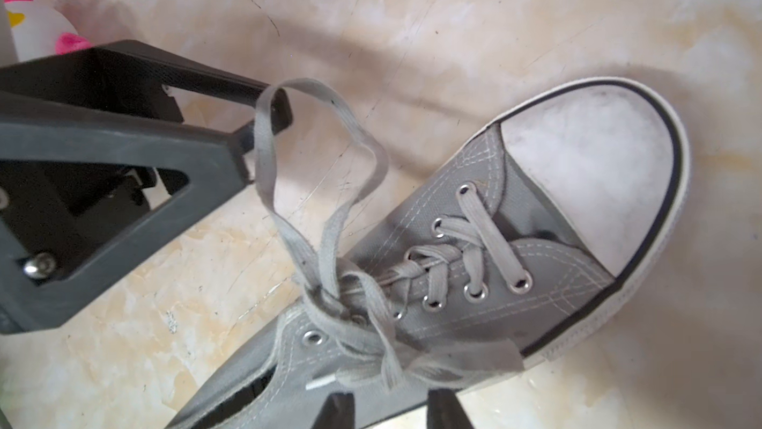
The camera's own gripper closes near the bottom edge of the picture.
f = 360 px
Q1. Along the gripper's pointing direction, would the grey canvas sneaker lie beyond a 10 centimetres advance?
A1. Nope.

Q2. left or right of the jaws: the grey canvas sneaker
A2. Right.

